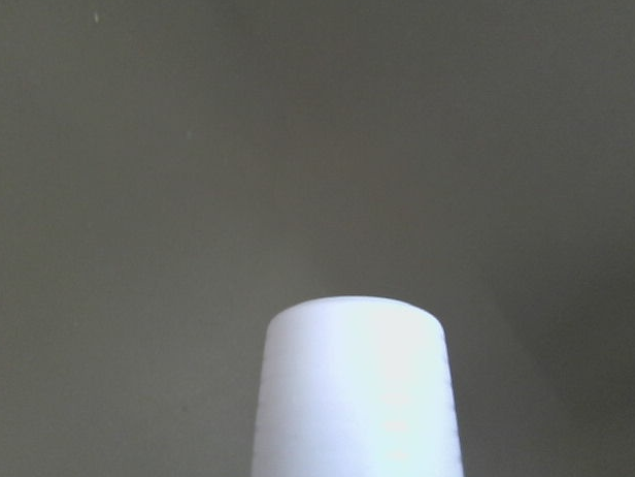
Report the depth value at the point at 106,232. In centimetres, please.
approximately 25.0 cm
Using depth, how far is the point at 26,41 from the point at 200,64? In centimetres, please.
approximately 7.6 cm
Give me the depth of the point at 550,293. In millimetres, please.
approximately 236 mm
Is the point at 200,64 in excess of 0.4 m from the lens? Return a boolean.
false
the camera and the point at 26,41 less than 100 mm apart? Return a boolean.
false
